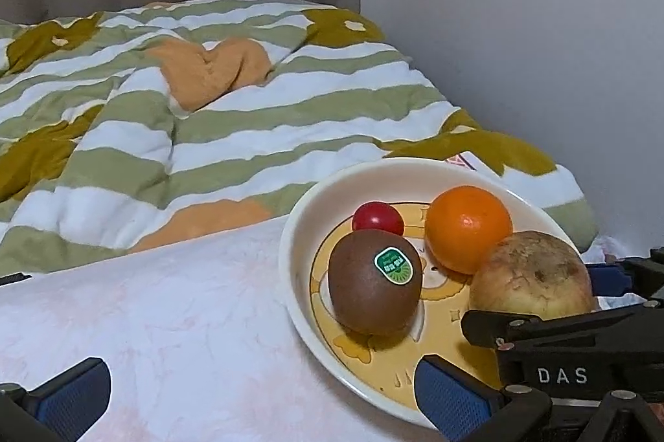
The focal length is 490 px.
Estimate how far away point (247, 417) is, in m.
0.237
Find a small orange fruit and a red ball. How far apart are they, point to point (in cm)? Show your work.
Small orange fruit: pixel (466, 220), depth ≈ 27.7 cm
Red ball: pixel (372, 214), depth ≈ 29.6 cm
Difference in the image plane ≈ 5.5 cm
Depth difference = 29.6 - 27.7 = 1.9 cm
Total distance = √(difference in the image plane² + depth difference²) = √(5.5² + 1.9²) = 5.8 cm
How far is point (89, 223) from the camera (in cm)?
53.7
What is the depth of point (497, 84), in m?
0.856
